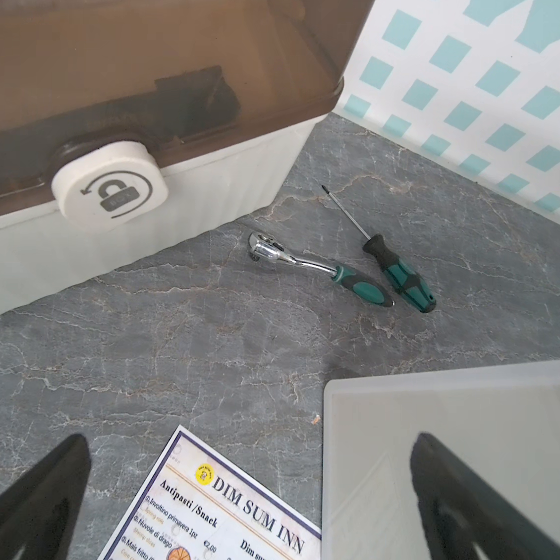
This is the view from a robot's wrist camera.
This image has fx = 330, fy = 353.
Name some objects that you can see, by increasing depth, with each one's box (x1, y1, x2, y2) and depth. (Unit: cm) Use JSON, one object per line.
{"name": "green ratchet wrench", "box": [249, 232, 393, 307], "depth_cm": 30.7}
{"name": "green screwdriver", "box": [322, 185, 437, 313], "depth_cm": 32.7}

